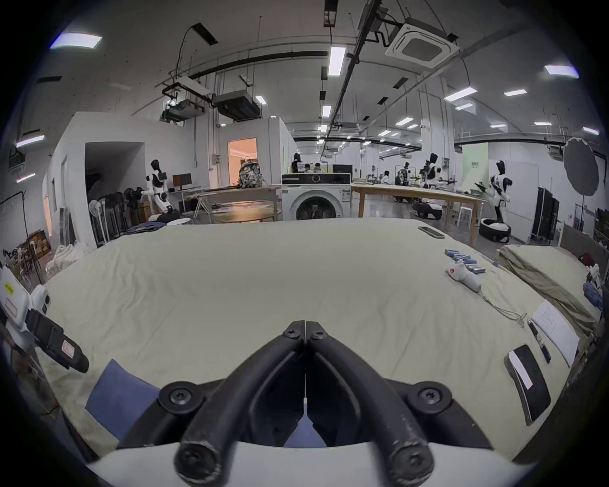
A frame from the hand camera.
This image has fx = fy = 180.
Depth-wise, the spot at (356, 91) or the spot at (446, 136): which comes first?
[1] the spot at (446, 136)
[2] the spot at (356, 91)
1
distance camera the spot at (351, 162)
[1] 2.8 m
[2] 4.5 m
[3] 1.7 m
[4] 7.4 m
4
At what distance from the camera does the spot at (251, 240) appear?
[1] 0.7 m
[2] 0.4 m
1
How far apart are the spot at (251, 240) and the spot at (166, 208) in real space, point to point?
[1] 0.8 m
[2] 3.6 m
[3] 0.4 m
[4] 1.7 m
2
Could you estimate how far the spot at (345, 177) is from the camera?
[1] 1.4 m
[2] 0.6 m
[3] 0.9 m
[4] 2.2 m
1
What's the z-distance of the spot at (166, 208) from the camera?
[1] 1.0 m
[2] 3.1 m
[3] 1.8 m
2
